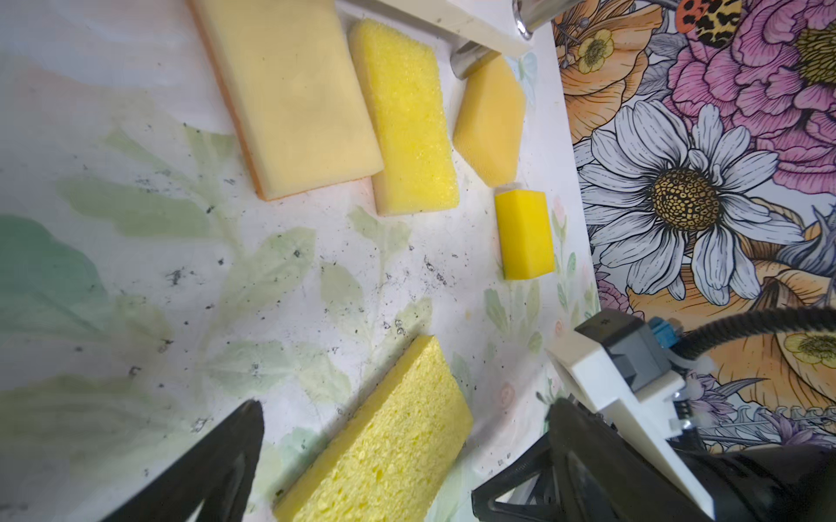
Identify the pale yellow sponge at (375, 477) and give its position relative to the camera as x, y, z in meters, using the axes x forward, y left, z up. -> [0.163, 0.018, -0.118]
